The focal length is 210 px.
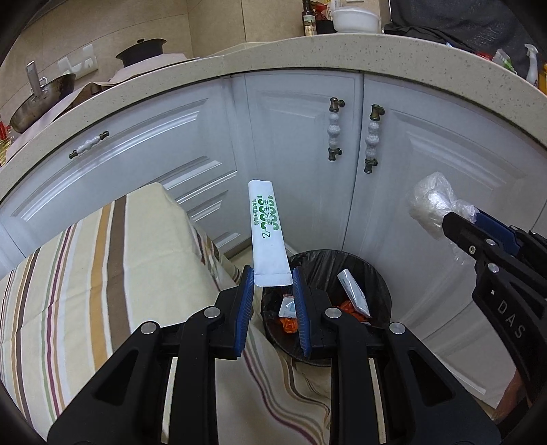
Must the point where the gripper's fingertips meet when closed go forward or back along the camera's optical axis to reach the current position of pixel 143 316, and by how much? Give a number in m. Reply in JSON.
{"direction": "forward", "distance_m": 0.026}

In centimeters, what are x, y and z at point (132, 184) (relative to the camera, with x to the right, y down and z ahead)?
(-37.6, -9.9, 46.2)

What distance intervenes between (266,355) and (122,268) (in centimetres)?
20.9

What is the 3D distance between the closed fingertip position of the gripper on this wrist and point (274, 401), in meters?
0.15

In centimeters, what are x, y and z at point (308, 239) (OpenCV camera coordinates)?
(10.2, 5.3, 62.3)

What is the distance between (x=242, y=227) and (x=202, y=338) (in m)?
0.78

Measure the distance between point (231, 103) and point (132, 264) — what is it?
523mm

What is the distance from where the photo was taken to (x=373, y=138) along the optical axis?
0.28 m

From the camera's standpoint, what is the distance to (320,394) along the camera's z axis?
35.3cm

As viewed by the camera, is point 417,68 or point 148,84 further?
point 148,84

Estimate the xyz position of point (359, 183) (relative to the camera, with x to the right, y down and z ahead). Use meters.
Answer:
(0.162, -0.072, 0.377)

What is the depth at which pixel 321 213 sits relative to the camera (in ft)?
1.69

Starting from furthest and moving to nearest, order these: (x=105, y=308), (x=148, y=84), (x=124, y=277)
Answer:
(x=148, y=84) > (x=124, y=277) > (x=105, y=308)

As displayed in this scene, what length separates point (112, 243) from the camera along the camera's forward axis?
0.774 feet

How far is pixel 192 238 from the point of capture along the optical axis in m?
0.26

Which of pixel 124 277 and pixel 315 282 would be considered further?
pixel 315 282

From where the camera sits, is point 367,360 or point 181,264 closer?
point 367,360

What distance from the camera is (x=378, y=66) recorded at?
0.657ft

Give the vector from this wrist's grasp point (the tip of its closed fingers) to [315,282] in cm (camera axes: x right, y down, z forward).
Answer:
(9.7, 10.9, 34.9)

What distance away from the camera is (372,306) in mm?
410

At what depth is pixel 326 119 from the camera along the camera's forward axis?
352mm

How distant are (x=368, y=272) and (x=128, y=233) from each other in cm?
47.3

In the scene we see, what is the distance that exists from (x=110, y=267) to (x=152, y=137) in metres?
0.38

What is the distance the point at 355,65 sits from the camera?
0.739ft

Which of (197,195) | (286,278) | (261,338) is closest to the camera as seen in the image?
(286,278)

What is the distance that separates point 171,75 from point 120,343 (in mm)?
530

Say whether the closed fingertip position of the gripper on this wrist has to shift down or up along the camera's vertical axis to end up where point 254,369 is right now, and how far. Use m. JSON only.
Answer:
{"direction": "down", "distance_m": 0.113}
